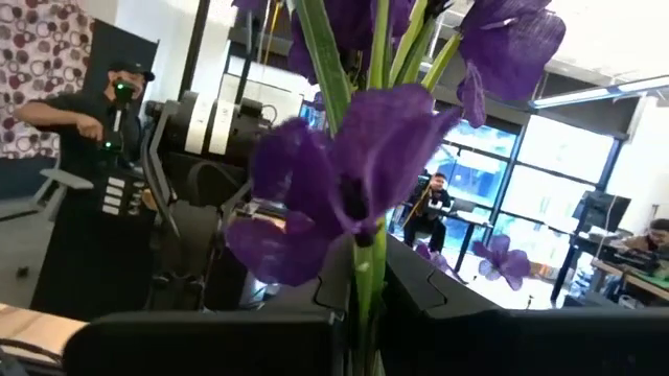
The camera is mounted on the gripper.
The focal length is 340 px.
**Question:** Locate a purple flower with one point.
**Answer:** (350,183)

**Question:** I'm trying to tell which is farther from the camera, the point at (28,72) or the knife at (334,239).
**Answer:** No knife in this image.

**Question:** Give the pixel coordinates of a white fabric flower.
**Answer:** No white fabric flower in this image.

